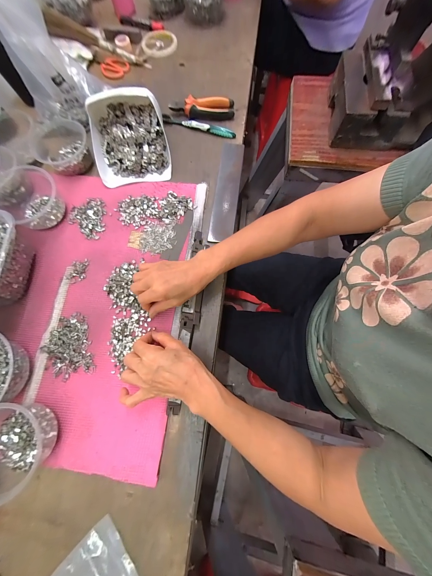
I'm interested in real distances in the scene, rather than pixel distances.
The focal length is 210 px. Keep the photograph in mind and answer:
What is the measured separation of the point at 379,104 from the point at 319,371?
559mm

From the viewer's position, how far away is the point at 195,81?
0.543 m

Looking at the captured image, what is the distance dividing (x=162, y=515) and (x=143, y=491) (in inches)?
1.62

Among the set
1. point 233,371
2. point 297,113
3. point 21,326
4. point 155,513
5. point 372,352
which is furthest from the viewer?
point 233,371

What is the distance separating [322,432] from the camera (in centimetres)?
78.1

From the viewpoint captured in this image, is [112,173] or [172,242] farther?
[112,173]

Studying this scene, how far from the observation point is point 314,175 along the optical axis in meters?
0.538

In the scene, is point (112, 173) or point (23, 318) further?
point (112, 173)

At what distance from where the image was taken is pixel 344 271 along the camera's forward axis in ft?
1.065

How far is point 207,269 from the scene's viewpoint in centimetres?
32.4

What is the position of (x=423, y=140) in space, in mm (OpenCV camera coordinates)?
(475, -339, 467)

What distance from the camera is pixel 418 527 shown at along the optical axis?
16.6 centimetres

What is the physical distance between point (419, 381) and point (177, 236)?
390mm

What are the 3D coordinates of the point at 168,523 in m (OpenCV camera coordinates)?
(-0.067, 0.333, 0.299)

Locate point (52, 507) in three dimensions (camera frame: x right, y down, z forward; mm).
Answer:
(-239, 320, 310)

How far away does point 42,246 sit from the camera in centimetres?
41.1

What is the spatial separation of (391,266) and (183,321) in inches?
11.67

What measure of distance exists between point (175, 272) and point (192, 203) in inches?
7.07

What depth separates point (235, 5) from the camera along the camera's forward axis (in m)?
0.632

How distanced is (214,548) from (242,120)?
1.192 m

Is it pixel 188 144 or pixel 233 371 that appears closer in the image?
pixel 188 144

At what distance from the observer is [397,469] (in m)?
0.186

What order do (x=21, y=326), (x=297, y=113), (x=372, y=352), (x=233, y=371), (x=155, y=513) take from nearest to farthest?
1. (x=372, y=352)
2. (x=155, y=513)
3. (x=21, y=326)
4. (x=297, y=113)
5. (x=233, y=371)
